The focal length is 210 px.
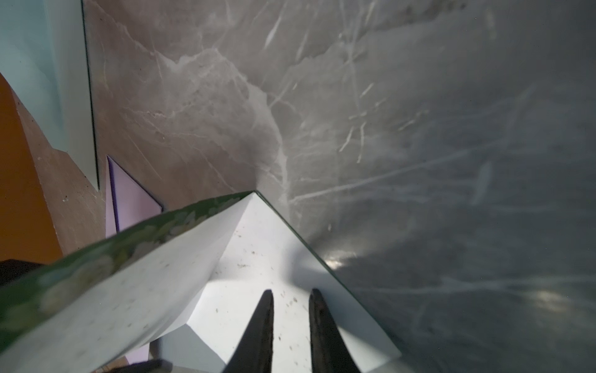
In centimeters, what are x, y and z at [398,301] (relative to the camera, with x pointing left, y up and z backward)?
(-4.0, -4.1, -7.7)

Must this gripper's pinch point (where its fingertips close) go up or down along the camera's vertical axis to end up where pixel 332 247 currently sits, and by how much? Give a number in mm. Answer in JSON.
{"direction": "up", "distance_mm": 25}

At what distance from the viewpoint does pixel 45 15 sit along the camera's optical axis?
23.6 cm

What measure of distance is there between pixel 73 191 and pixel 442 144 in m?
0.478

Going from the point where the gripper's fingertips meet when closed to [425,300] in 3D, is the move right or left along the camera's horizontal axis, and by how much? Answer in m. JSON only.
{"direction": "right", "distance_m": 0.045}

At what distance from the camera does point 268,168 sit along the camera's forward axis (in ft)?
0.326

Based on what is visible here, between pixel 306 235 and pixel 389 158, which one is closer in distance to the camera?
pixel 389 158

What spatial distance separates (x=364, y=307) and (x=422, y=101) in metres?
0.074

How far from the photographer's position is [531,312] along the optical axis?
0.057m

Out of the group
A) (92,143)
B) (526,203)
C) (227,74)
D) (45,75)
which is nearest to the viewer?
(526,203)

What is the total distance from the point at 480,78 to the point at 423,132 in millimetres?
17

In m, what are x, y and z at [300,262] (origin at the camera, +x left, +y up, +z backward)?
(-0.004, -0.035, -0.099)

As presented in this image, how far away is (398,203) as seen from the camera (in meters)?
0.071

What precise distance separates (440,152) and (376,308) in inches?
2.35

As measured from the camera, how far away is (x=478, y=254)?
61 millimetres

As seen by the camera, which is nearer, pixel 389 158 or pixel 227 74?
pixel 389 158

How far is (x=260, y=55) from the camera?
3.55 inches

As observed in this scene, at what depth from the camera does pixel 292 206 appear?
0.314 feet

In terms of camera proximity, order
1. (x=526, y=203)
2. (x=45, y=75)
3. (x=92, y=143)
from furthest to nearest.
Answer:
(x=45, y=75)
(x=92, y=143)
(x=526, y=203)

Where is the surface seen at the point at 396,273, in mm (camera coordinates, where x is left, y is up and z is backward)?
(-38, -31, -76)

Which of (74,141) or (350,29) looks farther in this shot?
(74,141)

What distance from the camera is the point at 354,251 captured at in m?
0.083

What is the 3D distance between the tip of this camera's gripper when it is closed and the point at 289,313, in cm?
2.0

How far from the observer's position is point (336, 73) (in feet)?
0.243

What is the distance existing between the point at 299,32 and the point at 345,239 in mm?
77

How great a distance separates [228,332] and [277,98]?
149 millimetres

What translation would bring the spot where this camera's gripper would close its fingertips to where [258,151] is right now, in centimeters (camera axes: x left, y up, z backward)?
(1.7, 6.4, -0.6)
